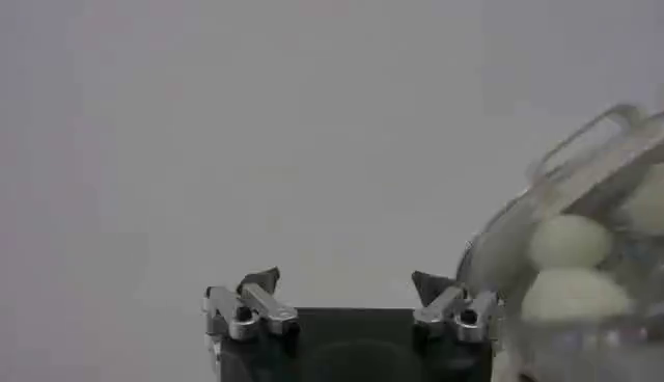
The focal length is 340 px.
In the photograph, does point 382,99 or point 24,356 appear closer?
point 382,99

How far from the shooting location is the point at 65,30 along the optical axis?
1.714 feet

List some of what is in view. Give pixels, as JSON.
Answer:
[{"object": "steamer", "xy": [487, 260]}]

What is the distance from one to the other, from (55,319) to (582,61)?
3.171 ft

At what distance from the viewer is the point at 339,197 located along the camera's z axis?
1.815 feet

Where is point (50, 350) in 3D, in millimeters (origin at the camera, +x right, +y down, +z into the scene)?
(-486, 276, 592)

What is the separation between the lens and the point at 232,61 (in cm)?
52.8

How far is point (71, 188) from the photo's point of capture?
55.6 centimetres

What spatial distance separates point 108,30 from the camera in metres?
0.523

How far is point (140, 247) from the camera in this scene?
569 millimetres

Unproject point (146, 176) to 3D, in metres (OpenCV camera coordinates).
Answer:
(-0.297, -0.023, 0.552)

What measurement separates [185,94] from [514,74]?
514 mm

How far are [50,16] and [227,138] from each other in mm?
322

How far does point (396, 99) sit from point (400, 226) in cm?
20.3

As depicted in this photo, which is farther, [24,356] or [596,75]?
[24,356]

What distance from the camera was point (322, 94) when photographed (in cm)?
53.2

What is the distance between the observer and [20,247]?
0.570m
